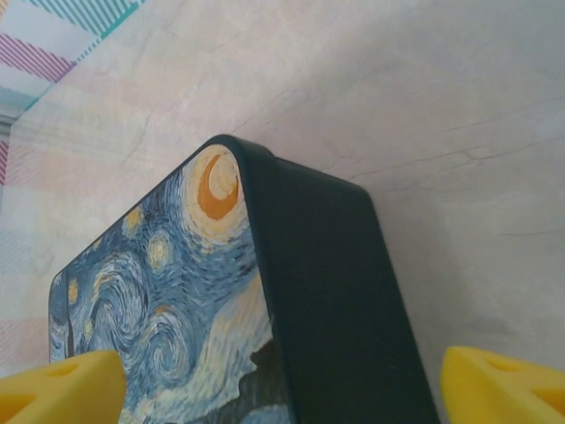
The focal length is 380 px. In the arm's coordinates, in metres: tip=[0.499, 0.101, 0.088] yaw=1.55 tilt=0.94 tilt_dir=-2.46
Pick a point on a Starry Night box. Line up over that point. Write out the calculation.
Starry Night box: pixel (242, 293)
Going straight down, the gripper lands at: (281, 368)
Error right in the picture ≈ -0.011 m
Error up in the picture ≈ 0.019 m
Picture right, in the arm's axes = (cos(yaw), sin(yaw)) = (cos(1.55), sin(1.55)) = (0.021, 1.000)
Picture up, in the arm's axes = (-sin(yaw), cos(yaw)) = (-1.000, 0.021)
Move = error right * picture right + error up * picture up = -0.011 * (0.021, 1.000) + 0.019 * (-1.000, 0.021) = (-0.019, -0.011) m
New position = tip + move = (0.499, 0.101) + (-0.019, -0.011) = (0.480, 0.090) m
Distance to move = sqrt((-0.019)^2 + (-0.011)^2) = 0.022 m
Lined up to begin with (within 0.02 m)? 0.022 >= 0.02, so no
